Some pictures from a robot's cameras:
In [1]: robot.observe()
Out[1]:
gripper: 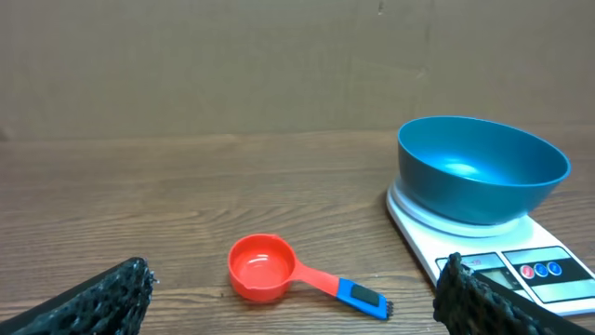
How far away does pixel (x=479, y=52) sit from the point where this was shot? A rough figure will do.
583 mm

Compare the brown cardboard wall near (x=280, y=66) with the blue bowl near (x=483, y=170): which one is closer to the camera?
the blue bowl

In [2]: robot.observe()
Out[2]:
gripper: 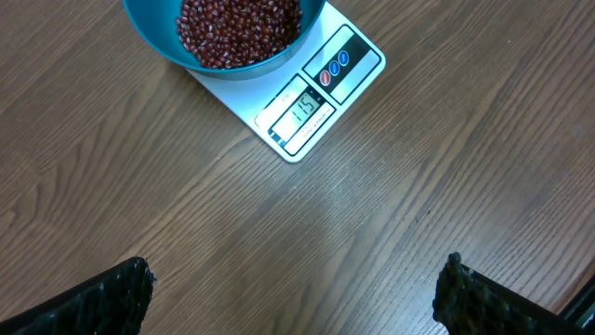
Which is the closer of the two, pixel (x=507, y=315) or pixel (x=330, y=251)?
pixel (x=507, y=315)

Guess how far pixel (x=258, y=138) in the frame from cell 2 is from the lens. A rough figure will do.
327 mm

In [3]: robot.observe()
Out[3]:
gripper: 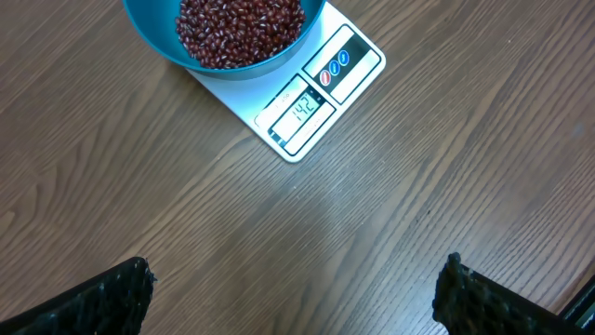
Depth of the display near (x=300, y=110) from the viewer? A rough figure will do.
312 mm

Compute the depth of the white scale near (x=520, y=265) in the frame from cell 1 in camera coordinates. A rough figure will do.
290 mm

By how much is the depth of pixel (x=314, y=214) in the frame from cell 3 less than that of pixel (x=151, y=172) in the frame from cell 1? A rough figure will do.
155 mm

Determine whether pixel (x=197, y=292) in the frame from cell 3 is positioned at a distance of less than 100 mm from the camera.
nope

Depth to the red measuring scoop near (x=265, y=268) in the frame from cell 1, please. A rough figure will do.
296 mm

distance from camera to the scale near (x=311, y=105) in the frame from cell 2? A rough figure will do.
312 mm

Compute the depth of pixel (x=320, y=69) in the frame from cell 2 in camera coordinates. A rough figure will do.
313 mm

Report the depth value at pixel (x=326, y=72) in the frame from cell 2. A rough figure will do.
313 mm

